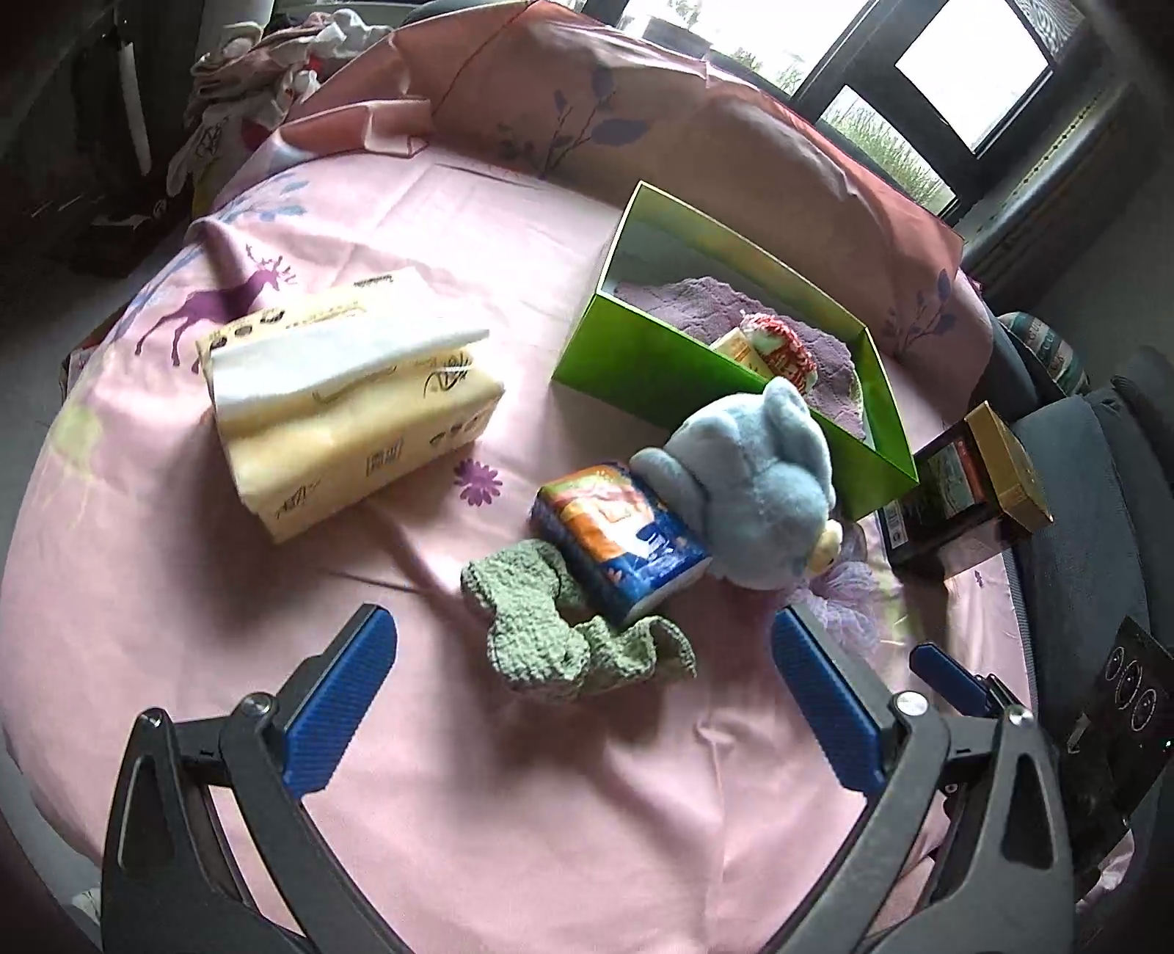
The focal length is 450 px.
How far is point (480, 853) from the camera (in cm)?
13.0
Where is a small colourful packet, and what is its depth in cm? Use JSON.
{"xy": [629, 551], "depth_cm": 18.9}
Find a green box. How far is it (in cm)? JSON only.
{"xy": [621, 356], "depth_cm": 24.5}
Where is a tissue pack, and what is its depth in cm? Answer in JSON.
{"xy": [336, 392], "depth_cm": 15.1}
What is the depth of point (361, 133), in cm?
29.7
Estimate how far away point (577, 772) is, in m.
0.164
